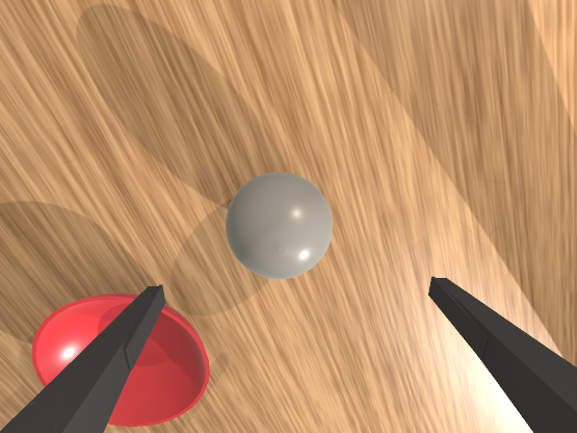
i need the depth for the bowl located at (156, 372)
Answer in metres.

around 0.265 m

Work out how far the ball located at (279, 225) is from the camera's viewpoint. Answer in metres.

around 0.160 m

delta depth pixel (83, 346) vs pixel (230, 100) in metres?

around 0.050 m

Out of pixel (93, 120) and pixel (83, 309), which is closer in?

pixel (93, 120)

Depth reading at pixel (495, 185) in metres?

around 0.231 m

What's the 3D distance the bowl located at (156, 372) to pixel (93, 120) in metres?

around 0.212 m

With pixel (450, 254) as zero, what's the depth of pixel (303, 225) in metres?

around -0.088 m

